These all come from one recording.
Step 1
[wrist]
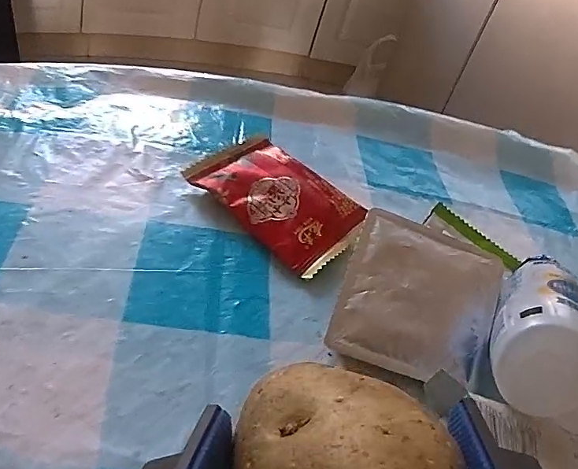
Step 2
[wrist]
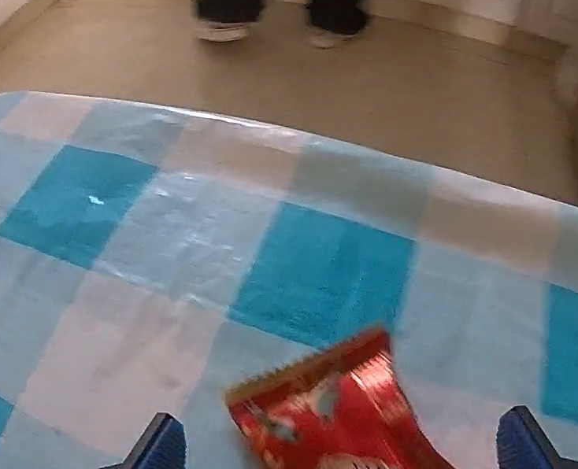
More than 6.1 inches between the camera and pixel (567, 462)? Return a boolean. False
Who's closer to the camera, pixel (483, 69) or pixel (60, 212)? Pixel (60, 212).
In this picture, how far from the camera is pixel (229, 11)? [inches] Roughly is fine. 47 inches.
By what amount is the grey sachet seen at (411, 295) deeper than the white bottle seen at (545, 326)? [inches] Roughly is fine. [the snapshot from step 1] 2 inches.
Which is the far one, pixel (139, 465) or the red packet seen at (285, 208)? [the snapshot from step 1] The red packet seen at (285, 208).
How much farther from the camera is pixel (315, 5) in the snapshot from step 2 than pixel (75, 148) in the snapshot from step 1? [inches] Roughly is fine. 41 inches.
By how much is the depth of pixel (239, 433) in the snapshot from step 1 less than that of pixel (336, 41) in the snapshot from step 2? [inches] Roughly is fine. 47 inches.
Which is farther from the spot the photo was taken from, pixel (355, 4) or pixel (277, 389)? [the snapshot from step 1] Pixel (355, 4).
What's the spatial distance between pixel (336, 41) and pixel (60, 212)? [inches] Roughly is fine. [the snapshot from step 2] 50 inches.
